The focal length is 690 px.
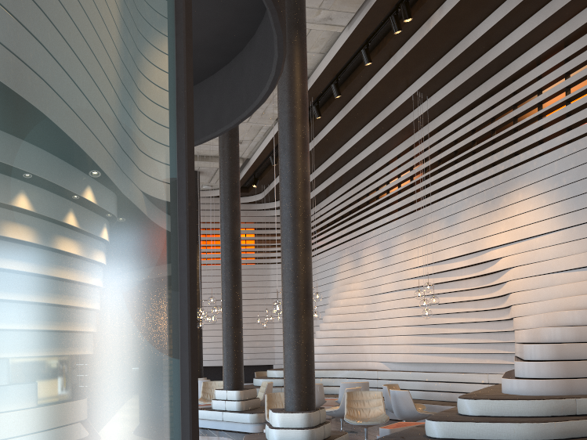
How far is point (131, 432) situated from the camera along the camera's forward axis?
119 cm

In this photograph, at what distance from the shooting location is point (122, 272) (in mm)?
1224

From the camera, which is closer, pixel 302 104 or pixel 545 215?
pixel 302 104

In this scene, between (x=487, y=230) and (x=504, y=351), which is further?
(x=504, y=351)

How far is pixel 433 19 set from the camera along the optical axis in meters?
9.78

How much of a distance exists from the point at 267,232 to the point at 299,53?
41.6 feet

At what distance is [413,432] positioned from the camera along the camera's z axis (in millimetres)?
6897

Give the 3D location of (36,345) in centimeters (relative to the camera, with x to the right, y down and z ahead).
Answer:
(-40, 20, 108)

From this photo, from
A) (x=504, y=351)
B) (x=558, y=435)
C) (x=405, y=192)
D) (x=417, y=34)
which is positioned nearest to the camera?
(x=558, y=435)

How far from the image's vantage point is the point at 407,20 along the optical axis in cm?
960

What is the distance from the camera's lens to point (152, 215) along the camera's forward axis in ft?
4.28

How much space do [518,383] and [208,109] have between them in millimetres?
5106

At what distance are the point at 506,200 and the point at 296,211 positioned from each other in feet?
11.6

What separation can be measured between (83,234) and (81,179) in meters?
0.09

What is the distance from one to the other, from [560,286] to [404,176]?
5.61 m

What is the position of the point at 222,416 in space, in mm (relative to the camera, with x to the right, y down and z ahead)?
(-1254, 3425, 11801)

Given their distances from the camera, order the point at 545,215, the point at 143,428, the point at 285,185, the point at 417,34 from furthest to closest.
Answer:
1. the point at 417,34
2. the point at 545,215
3. the point at 285,185
4. the point at 143,428

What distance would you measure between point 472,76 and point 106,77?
996cm

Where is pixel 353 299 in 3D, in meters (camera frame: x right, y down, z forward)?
(1.37, 1.80, 15.58)

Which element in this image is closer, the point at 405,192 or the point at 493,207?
the point at 493,207

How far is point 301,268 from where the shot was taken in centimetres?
814

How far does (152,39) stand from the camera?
1.37 m

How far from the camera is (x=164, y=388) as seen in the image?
127 centimetres
